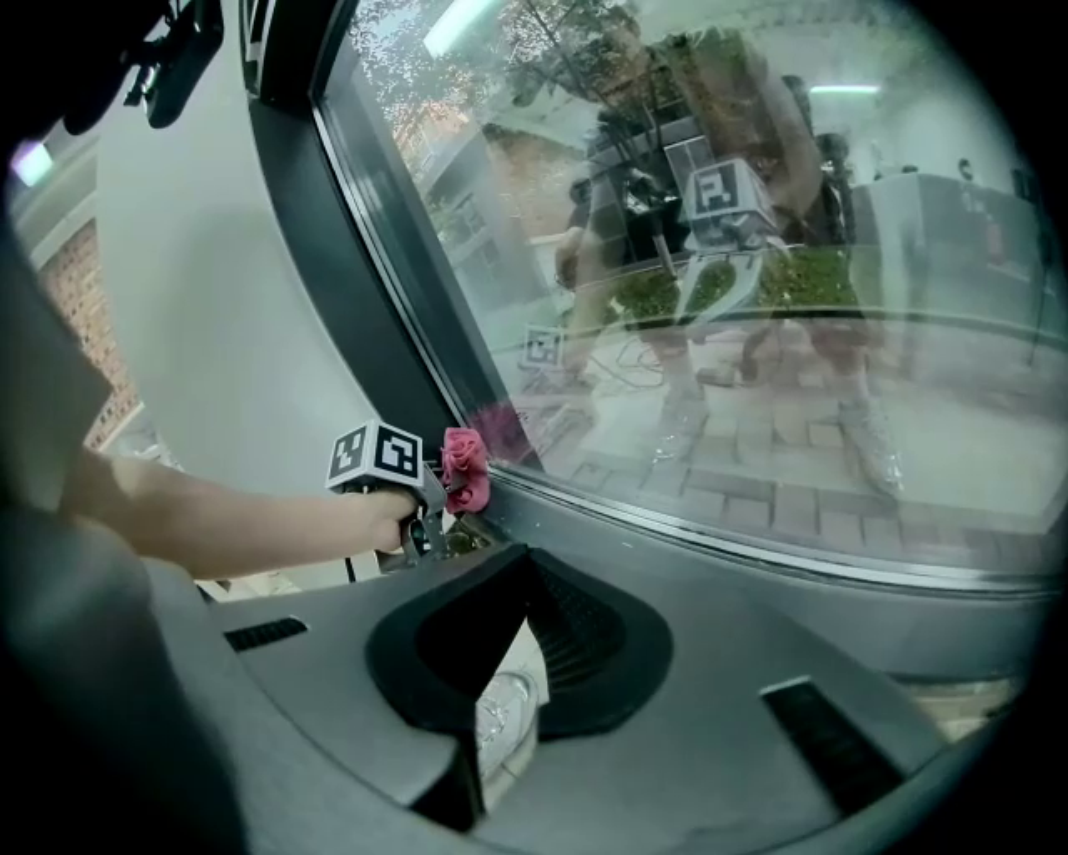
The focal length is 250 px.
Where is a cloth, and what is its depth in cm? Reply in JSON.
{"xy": [464, 468], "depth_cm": 36.0}
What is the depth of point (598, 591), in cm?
6.7
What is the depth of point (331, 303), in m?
0.262
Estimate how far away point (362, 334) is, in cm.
29.5
